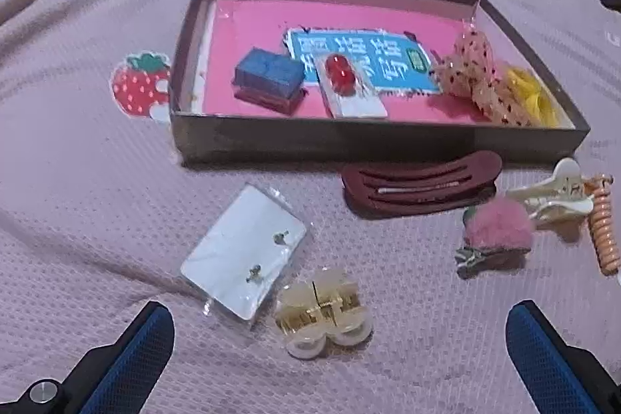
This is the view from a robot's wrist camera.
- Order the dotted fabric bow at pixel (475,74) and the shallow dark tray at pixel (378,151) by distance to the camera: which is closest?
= shallow dark tray
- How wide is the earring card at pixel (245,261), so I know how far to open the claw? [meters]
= 0.043
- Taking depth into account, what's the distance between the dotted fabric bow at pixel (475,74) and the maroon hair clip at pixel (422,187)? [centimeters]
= 11.9
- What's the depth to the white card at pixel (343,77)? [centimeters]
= 28.1
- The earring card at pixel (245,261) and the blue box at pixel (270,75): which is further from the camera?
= blue box
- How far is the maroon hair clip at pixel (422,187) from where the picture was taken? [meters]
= 0.248
